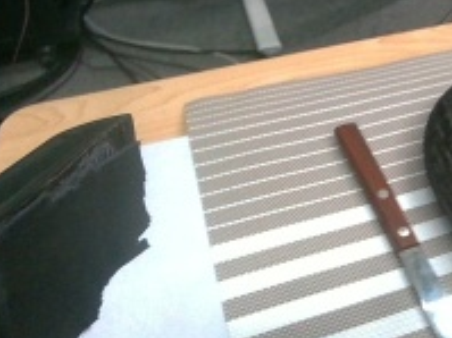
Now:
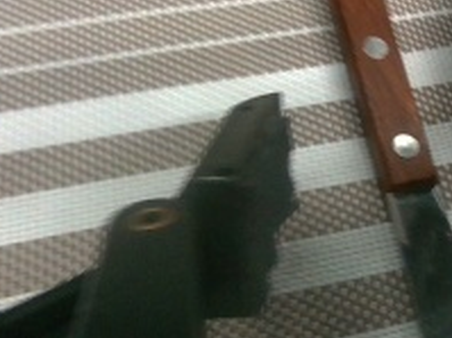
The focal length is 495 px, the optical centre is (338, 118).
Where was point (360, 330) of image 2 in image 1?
[397, 312]
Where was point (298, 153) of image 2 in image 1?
[356, 244]
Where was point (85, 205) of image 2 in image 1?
[267, 277]
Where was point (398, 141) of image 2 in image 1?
[400, 230]
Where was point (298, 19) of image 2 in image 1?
[344, 187]
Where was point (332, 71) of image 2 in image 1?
[364, 208]
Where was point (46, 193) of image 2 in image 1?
[249, 274]
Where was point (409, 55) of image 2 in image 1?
[398, 196]
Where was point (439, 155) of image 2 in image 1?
[419, 237]
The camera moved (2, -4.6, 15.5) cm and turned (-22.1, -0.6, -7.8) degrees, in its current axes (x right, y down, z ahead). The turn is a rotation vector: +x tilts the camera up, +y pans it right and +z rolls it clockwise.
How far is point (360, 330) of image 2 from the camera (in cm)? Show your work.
In image 1: (397, 312)
Lens distortion: small
Corrected for the turn = (397, 312) rotated by (22.1, 0.6, 7.8) degrees = (385, 119)
Parallax in y = 119 - 330 = -211 px
Pixels from centre = 119 - 118 = 1 px
Depth = (focal length * move down - pixels from centre * move ahead) / parallax = (495 * (-4.6) - 1 * 15.5) / (-211) = (-2277 - 15.5) / (-211) = -2292.5 / (-211) = 10.9 cm
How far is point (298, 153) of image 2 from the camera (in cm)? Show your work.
In image 1: (356, 244)
Lens distortion: small
Corrected for the turn = (356, 244) rotated by (22.1, 0.6, 7.8) degrees = (357, 52)
Parallax in y = 52 - 153 = -101 px
Pixels from centre = 52 - 118 = -66 px
Depth = (focal length * move down - pixels from centre * move ahead) / parallax = (495 * (-4.6) - (-66) * 15.5) / (-101) = (-2277 - (-1023)) / (-101) = -1254 / (-101) = 12.4 cm
